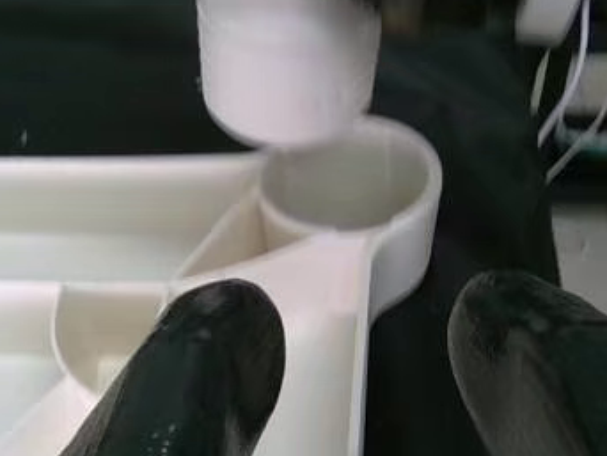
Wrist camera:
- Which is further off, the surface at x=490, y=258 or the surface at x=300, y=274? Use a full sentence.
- Of the surface at x=490, y=258 and the surface at x=300, y=274, the one with the larger depth is the surface at x=490, y=258.
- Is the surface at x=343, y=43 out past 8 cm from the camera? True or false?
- True.
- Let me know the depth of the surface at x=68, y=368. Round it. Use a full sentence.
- Measured from the camera, the surface at x=68, y=368 is 20 cm away.
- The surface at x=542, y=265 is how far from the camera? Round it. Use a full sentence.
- The surface at x=542, y=265 appears at a camera distance of 25 cm.
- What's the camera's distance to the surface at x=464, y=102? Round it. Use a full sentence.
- The z-distance from the camera to the surface at x=464, y=102 is 32 cm.
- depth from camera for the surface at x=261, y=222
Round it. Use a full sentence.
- The scene depth at the surface at x=261, y=222 is 23 cm.
